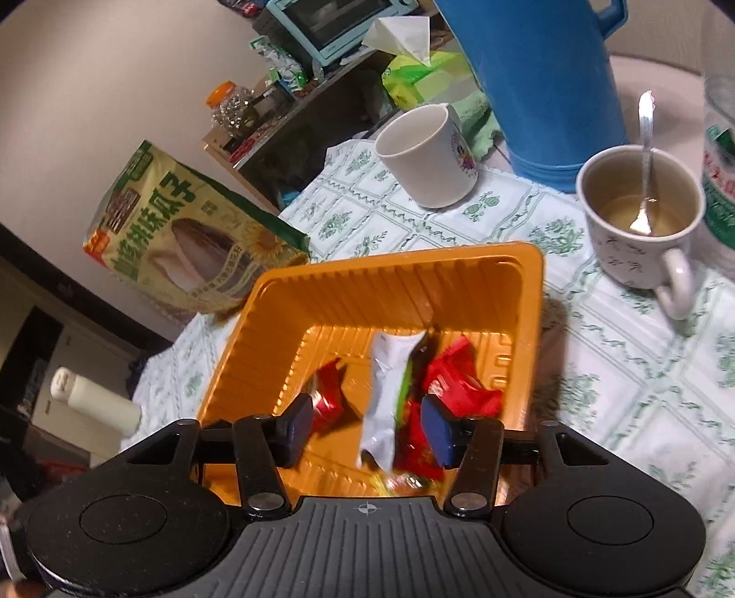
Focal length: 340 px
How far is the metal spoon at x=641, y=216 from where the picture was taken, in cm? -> 17.2
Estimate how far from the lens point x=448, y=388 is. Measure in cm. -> 20.8
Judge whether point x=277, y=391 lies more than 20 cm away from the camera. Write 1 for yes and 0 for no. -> 1
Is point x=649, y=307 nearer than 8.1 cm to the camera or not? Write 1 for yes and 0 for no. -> 0
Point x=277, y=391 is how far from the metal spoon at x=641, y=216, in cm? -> 34.8
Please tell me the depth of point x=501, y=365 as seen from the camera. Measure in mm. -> 223
